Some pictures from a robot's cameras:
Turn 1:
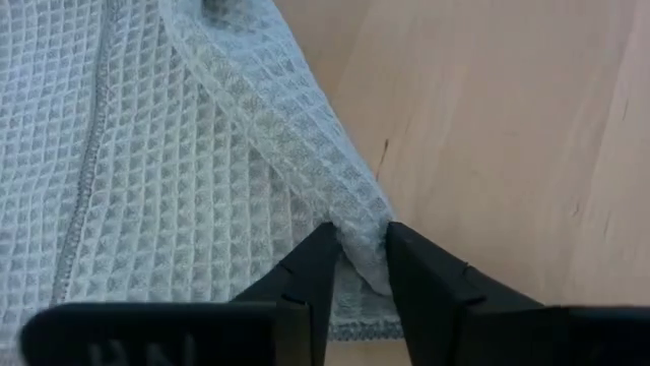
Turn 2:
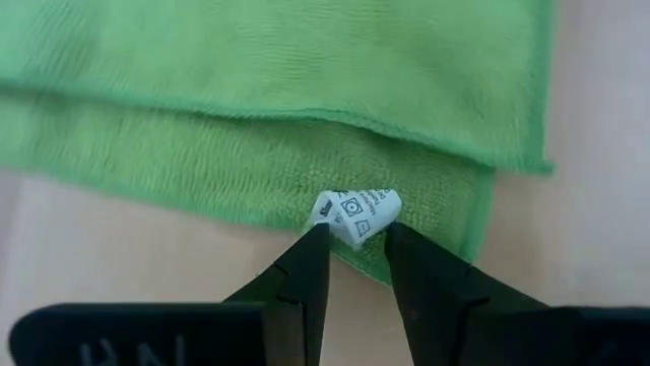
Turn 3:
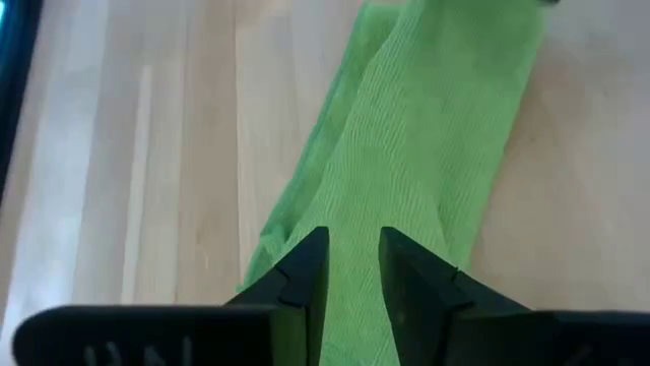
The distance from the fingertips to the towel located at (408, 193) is 2.9 in.
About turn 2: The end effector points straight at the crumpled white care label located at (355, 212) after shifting 0.1 in to the left and 0.5 in up.
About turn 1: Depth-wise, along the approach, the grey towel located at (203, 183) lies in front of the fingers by 0.9 in.
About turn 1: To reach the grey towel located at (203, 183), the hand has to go left.
